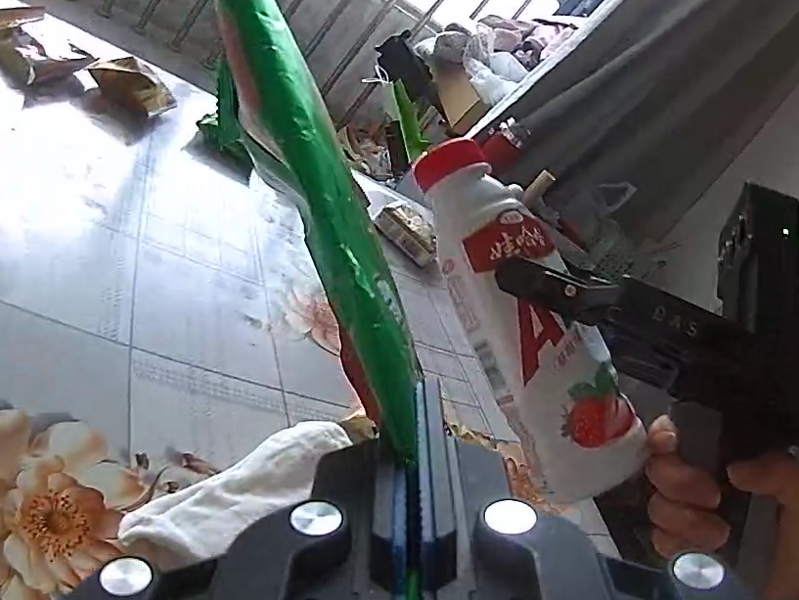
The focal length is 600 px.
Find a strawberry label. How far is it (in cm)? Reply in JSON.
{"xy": [510, 236], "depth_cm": 28.7}
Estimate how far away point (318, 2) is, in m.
2.028
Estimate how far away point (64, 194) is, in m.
0.357
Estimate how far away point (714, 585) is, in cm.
6.2
